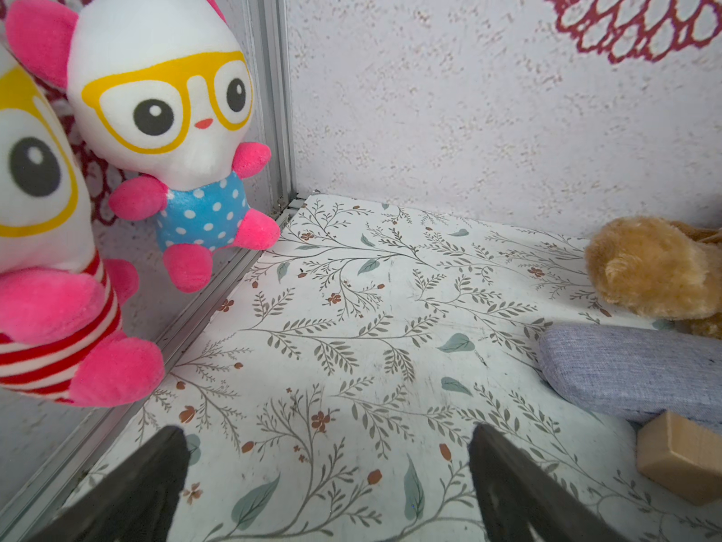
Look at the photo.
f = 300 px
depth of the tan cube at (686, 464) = 18.6 centimetres
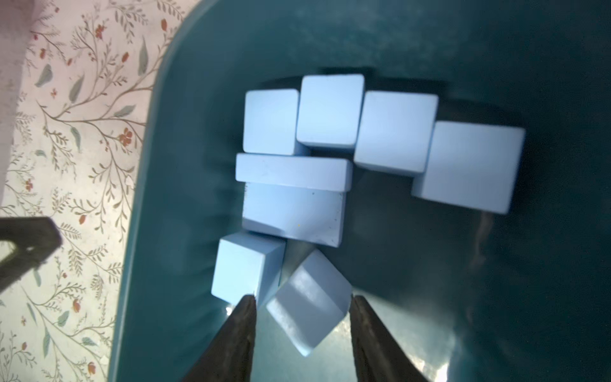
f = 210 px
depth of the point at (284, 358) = 13.8 centimetres
